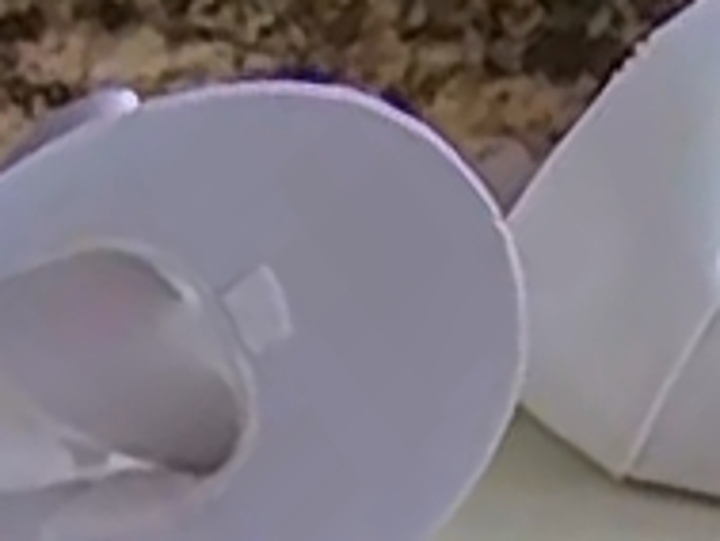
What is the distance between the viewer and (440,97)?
1.891ft

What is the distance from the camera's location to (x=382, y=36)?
0.558 metres

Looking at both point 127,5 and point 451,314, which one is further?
point 127,5

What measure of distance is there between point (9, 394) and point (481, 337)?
0.125 metres

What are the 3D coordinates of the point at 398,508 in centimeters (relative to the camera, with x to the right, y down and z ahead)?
(0.8, 5.1, 47.5)

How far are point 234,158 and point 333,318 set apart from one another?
4.6 centimetres

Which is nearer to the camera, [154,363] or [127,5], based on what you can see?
[154,363]

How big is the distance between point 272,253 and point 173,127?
0.042 metres

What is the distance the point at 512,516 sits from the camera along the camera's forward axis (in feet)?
1.633

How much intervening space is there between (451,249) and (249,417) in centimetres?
6.1

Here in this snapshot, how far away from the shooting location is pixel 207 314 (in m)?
0.474

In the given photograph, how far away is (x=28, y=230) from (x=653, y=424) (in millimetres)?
143

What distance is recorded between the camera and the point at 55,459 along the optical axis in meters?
0.518

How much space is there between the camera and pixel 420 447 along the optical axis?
47.1 cm

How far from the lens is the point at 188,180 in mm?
449

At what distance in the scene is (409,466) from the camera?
1.551ft

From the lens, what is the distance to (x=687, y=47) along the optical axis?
48.6 centimetres

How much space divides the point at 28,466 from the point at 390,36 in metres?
0.139

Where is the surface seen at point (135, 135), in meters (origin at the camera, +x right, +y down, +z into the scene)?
(-0.043, -0.026, 0.437)

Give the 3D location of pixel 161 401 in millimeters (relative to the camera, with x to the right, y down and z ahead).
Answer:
(-44, 29, 499)
